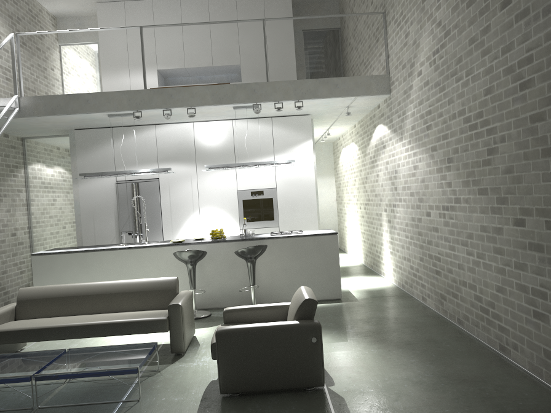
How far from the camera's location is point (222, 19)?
11823mm

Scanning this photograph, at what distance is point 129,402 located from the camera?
14.2ft

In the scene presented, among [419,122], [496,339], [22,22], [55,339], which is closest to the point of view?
[496,339]

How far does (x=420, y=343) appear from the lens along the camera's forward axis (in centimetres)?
537

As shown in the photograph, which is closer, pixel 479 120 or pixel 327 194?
pixel 479 120

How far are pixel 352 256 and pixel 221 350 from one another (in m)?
9.11

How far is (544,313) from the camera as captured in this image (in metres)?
4.04

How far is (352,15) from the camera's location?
8.28 meters

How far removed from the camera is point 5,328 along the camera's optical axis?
5.48 metres

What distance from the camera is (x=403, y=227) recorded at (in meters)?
8.09

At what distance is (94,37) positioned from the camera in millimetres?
12569

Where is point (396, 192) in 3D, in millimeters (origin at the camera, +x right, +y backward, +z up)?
(1856, -8315, 221)

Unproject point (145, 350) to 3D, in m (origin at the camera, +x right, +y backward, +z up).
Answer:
(-1.15, -4.85, -1.28)

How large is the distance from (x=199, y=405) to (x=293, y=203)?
5.91 m

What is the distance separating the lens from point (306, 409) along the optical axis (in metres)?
3.91

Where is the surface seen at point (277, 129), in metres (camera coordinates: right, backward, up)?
(0.03, -9.75, 1.37)

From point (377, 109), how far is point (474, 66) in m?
4.30

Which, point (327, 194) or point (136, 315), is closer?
point (136, 315)

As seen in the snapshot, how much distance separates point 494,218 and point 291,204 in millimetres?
5220

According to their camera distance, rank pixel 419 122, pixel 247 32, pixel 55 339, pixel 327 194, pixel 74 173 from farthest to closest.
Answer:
1. pixel 327 194
2. pixel 247 32
3. pixel 74 173
4. pixel 419 122
5. pixel 55 339

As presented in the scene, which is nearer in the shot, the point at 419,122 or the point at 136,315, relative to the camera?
the point at 136,315

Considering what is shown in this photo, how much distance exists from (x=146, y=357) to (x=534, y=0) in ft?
13.5

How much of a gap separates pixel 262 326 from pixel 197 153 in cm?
591
